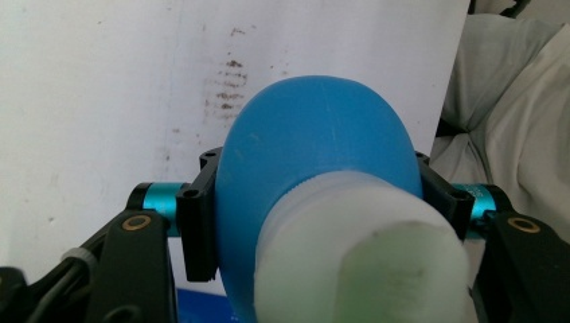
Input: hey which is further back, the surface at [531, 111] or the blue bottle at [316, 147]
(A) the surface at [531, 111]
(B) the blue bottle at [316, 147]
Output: A
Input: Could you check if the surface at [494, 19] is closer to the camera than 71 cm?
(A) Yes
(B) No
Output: A
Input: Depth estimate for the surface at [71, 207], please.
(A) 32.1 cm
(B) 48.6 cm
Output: A
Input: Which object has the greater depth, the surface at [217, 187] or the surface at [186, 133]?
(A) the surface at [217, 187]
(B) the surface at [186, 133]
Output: B
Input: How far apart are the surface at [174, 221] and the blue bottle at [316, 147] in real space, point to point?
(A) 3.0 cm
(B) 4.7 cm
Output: B
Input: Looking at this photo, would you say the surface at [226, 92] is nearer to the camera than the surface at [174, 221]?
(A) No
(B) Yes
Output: A
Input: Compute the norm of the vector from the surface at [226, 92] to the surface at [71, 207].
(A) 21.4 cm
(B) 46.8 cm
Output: A
